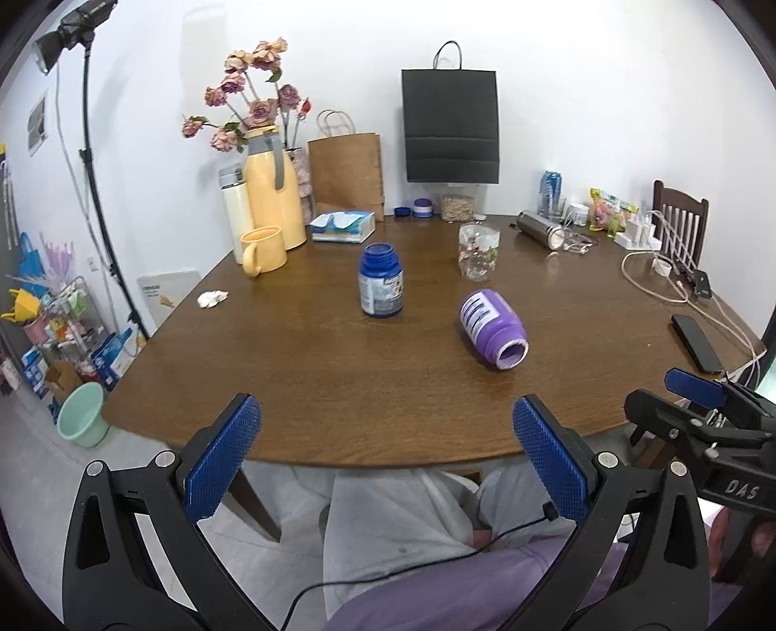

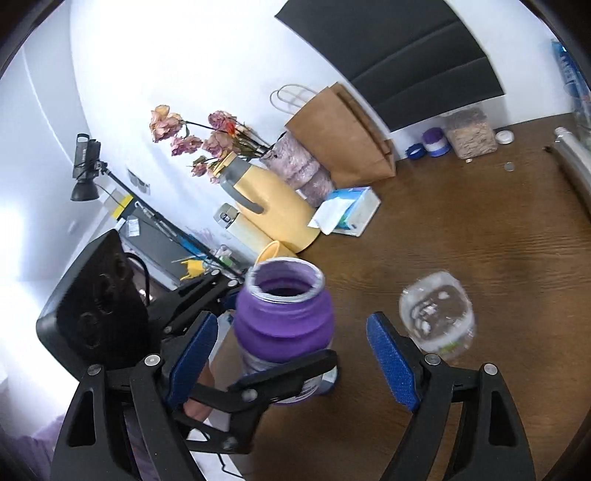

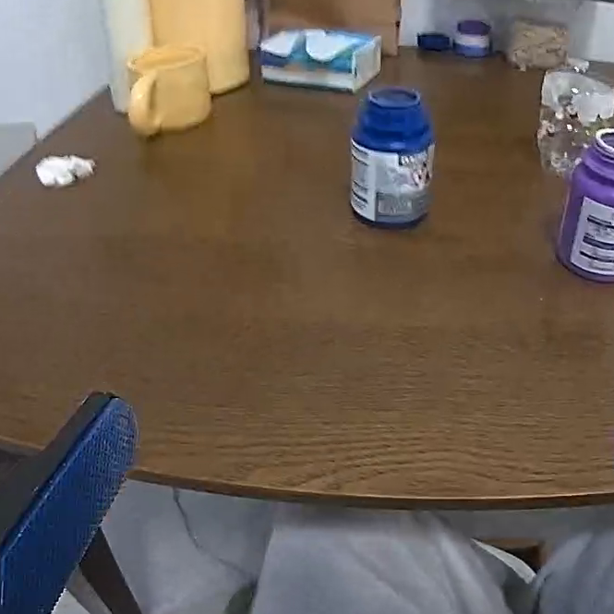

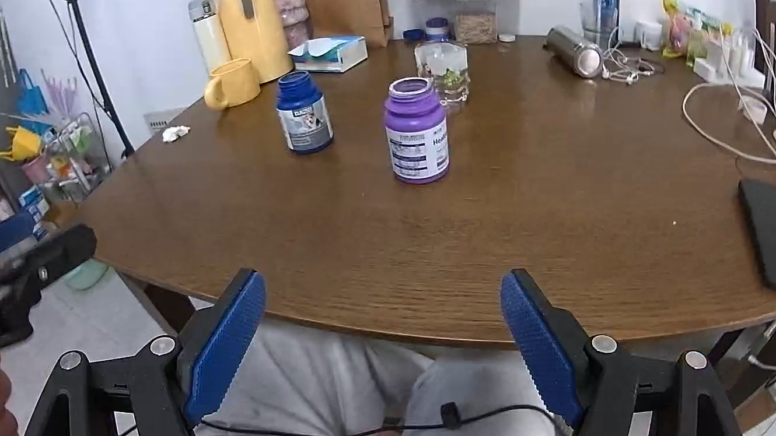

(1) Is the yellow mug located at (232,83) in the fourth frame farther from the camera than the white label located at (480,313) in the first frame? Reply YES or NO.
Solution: YES.
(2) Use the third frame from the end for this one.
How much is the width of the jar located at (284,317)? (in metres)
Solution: ~0.051 m.
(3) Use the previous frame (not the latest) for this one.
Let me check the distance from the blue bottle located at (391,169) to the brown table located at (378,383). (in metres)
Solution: ~0.163 m.
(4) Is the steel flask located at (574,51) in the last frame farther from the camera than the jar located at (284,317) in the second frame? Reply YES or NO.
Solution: YES.
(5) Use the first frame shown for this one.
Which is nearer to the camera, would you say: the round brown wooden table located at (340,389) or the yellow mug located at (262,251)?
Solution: The round brown wooden table.
